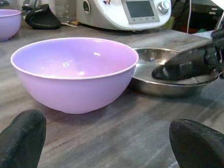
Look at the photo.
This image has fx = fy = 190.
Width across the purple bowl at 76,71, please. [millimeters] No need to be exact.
115 millimetres
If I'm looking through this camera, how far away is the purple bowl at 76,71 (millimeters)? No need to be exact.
274 millimetres
